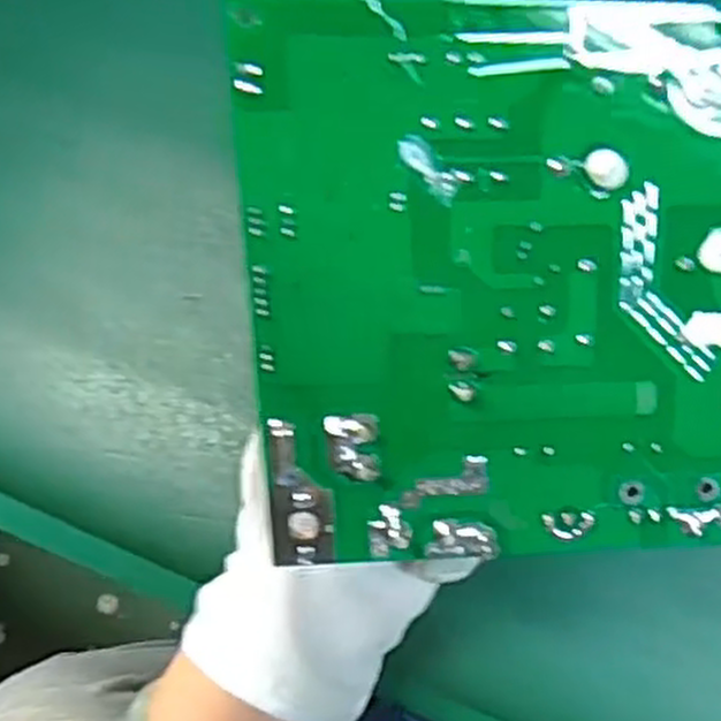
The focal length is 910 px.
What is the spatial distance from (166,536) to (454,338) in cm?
16.4

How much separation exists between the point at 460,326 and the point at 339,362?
0.104ft

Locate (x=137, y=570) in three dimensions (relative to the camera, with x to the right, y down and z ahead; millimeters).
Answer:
(-82, 79, 348)

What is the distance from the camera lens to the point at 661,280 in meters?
0.229

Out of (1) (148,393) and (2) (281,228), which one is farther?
(1) (148,393)

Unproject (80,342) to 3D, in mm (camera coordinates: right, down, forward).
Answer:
(-105, -5, 369)

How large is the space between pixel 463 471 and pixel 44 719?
0.238 meters

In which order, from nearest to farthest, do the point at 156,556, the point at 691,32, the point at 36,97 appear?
the point at 691,32 → the point at 156,556 → the point at 36,97

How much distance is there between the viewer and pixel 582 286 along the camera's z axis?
0.754 ft

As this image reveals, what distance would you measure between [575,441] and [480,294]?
47 mm

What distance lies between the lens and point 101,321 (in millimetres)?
370

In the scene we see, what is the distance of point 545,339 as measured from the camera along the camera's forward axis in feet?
0.762

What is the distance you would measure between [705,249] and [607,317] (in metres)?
0.029

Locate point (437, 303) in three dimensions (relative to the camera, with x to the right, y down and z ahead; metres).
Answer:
(0.020, -0.014, 0.232)

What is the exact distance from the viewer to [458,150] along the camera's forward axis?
225mm

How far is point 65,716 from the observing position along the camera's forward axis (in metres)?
0.379

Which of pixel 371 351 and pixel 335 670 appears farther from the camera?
pixel 335 670

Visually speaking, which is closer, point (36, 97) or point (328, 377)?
point (328, 377)

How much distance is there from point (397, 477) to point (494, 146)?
86 mm

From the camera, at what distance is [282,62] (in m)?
0.223

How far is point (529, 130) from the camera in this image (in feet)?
0.735

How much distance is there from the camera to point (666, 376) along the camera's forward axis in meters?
0.233

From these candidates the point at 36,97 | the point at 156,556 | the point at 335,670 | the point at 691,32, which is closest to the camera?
the point at 691,32
